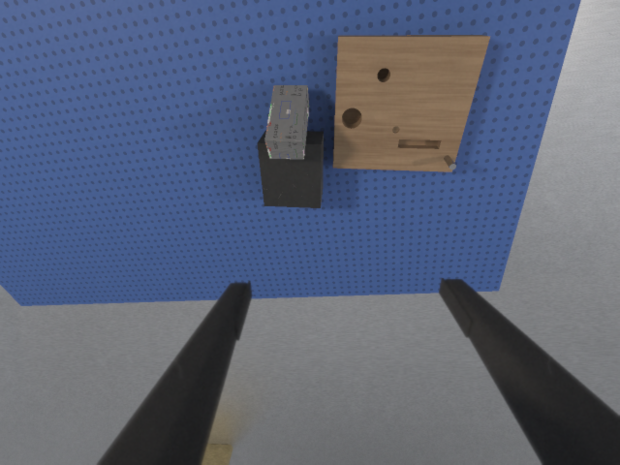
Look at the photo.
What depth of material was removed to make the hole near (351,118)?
20 mm
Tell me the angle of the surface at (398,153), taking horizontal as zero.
1 deg
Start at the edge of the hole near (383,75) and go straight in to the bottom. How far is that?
20 mm
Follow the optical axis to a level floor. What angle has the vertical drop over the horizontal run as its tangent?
54 deg
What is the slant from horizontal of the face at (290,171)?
0 deg
